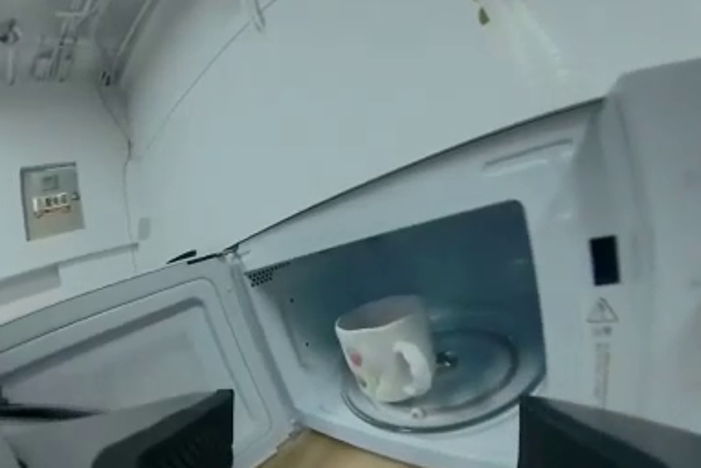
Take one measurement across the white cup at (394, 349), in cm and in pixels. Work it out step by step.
True size ≈ 8.8 cm
Edge pixels: (348, 365), (431, 337)
Apparent size = √((431 − 348)² + (365 − 337)²) = 88 px
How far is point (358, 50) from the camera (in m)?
0.858
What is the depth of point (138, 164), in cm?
180.9
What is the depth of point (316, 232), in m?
0.203
